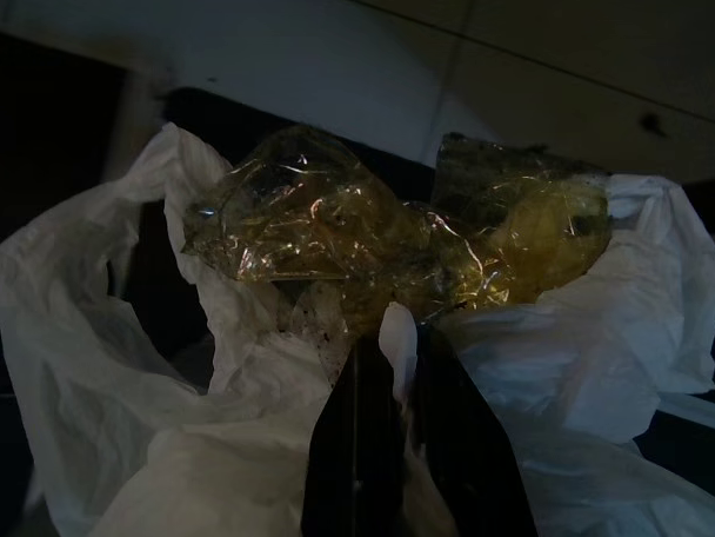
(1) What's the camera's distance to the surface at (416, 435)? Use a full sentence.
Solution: The distance between the lens and the surface at (416, 435) is 0.079 m.
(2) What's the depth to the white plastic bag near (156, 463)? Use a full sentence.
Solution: The depth of the white plastic bag near (156, 463) is 0.096 m.
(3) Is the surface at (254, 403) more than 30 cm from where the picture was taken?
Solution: No
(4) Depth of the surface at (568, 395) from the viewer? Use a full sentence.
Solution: Seen from the camera, the surface at (568, 395) lies at a depth of 0.111 m.
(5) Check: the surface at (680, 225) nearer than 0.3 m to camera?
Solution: Yes
